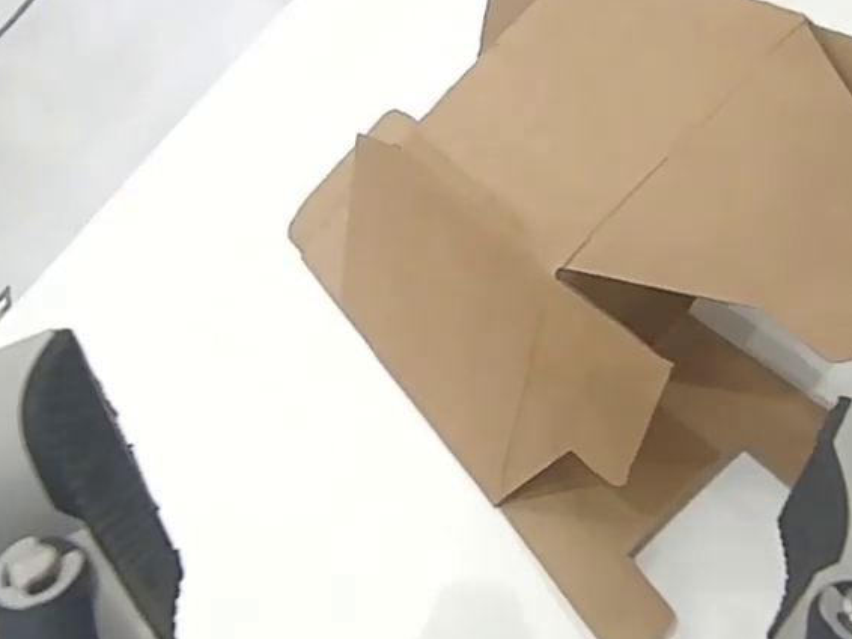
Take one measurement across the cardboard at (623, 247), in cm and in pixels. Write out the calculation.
Physical span ≈ 14.6 cm
Edges: (456, 457), (806, 19)
Apparent span = √((806 − 456)² + (457 − 19)²) = 561 px
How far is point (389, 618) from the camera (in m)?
0.220
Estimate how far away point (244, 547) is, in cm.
26.9
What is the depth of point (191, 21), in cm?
228.4
